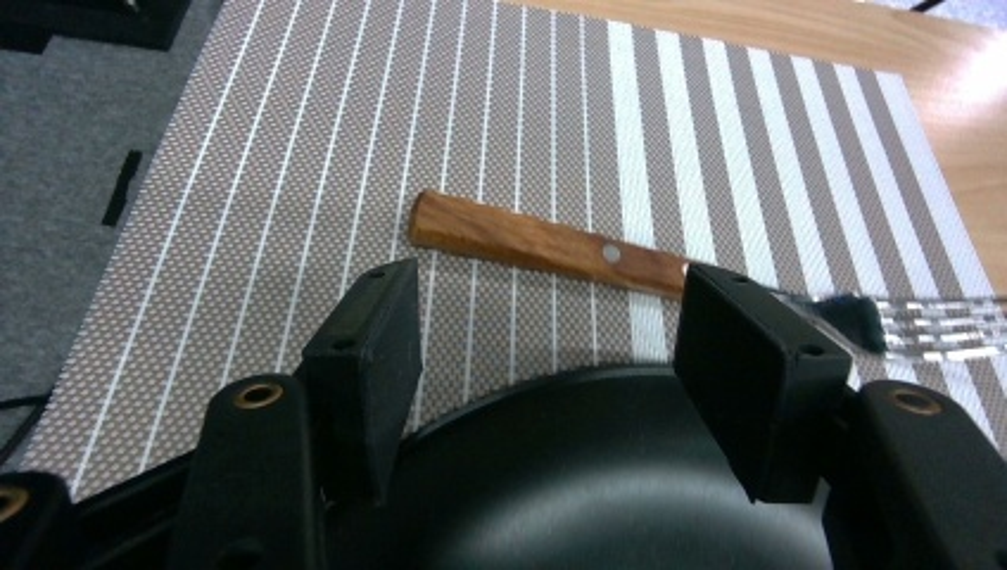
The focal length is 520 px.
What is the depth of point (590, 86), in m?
0.21
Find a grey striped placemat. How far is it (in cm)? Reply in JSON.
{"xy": [735, 155], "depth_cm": 20.3}
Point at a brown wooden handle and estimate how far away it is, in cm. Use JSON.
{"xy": [459, 226], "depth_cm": 15.2}
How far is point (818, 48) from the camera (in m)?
0.25
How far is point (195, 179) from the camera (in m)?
0.16
